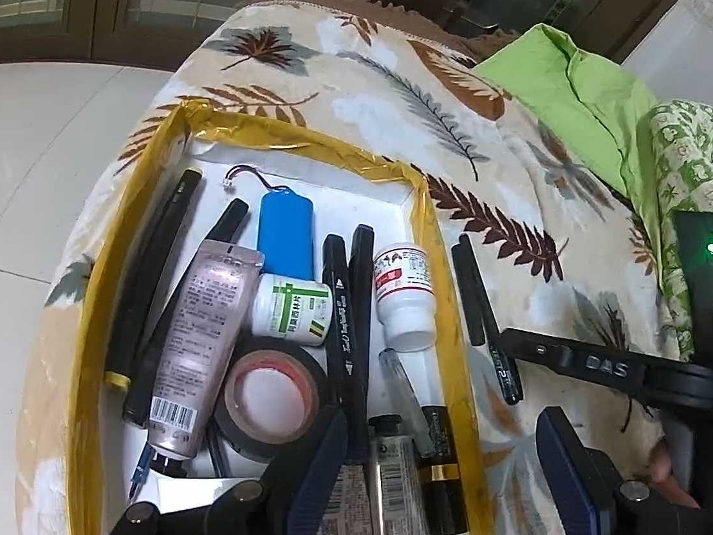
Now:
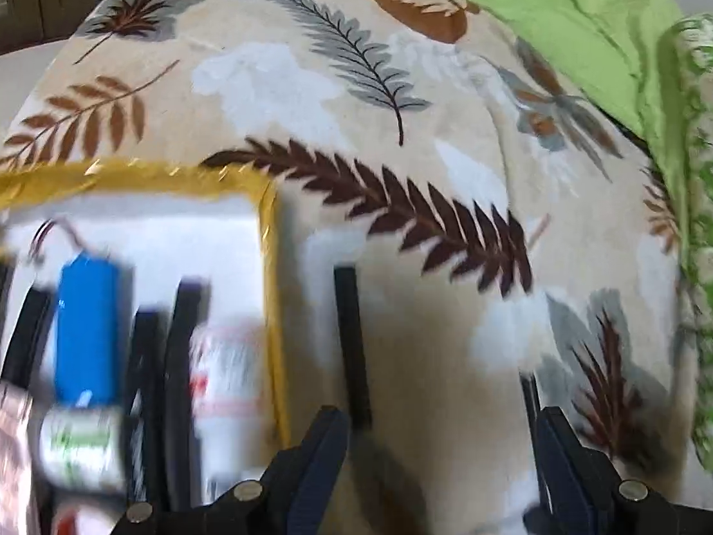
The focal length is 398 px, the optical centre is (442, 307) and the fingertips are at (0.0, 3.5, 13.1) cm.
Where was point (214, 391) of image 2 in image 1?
[408, 280]
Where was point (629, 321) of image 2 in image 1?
[626, 315]
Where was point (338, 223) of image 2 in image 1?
[446, 220]
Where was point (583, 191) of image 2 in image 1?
[589, 228]
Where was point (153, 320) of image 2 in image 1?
[340, 241]
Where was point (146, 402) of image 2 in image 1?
[345, 284]
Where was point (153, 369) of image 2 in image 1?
[345, 268]
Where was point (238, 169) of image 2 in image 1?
[404, 167]
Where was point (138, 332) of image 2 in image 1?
[329, 245]
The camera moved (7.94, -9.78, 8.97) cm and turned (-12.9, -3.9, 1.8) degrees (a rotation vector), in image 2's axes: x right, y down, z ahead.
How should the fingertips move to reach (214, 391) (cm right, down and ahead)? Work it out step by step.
Match in image 1: (408, 280)
Lens distortion: too large to triangulate
Estimated depth ≈ 12.9 cm
Right of the camera ≈ -8.5 cm
Down from the camera ≈ 3.1 cm
Offset = (right, down, depth) − fingertips = (-8.5, 3.1, 12.9) − (0.0, 3.5, 13.1) = (-8.5, -0.4, -0.2) cm
Would the fingertips close on that exact spot? no
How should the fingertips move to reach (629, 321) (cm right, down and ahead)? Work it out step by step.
Match in image 1: (626, 315)
Lens distortion: large, but it mostly cancels out here
Without the rotation = (626, 315) rotated by (12.9, 3.9, -1.8) degrees = (664, 216)
Parallax in y = 216 − 321 = -105 px
Pixels from centre = 216 − 307 = -91 px
Depth = (focal length × move down − pixels from centre × move ahead) / parallax = (398 × (-9.78) − (-91) × 8.97) / (-105) = (-3892.44 − (-816.27)) / (-105) = -3076.17 / (-105) = 29.3 cm
Right of the camera ≈ 15.0 cm
Down from the camera ≈ 1.1 cm
Offset = (right, down, depth) − fingertips = (15.0, 1.1, 29.3) − (0.0, 3.5, 13.1) = (15.0, -2.4, 16.2) cm
Would the fingertips close on that exact spot? no
